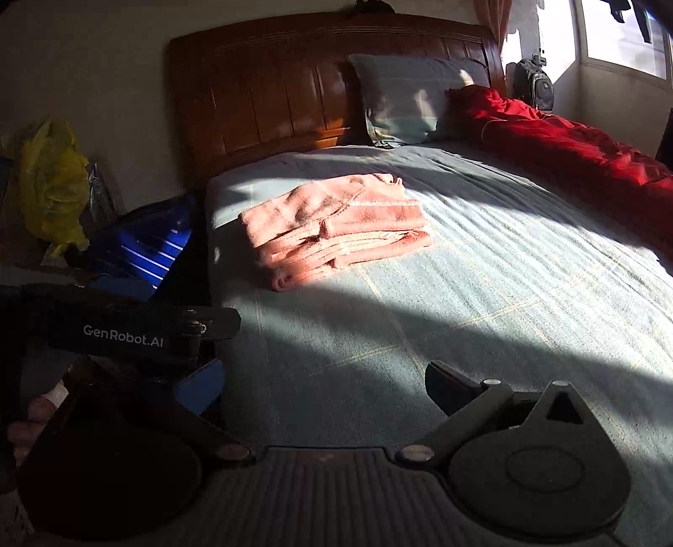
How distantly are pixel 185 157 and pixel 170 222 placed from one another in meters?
0.428

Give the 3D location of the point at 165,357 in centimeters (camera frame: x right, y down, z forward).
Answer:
(-7.1, 2.9, 12.3)

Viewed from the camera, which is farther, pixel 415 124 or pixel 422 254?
pixel 415 124

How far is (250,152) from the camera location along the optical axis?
3.306ft

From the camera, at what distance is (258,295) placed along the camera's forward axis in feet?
1.343

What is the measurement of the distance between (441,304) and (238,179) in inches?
28.72

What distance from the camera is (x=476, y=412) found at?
7.1cm

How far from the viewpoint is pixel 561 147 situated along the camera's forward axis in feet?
2.023

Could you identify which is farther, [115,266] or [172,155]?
[172,155]

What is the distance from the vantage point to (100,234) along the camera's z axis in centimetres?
71.2

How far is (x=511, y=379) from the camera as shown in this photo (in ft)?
0.838

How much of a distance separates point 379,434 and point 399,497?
0.692 feet

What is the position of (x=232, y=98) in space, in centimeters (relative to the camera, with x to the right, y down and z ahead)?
(-32.3, -65.4, 89.0)

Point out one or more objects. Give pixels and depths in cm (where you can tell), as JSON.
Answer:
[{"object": "yellow plastic bag", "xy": [51, 180]}, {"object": "blue suitcase", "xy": [147, 244], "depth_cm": 74.7}]

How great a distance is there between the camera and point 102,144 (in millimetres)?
857

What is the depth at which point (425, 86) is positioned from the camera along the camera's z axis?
0.931 metres

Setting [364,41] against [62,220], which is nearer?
[62,220]

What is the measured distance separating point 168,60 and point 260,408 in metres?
1.173
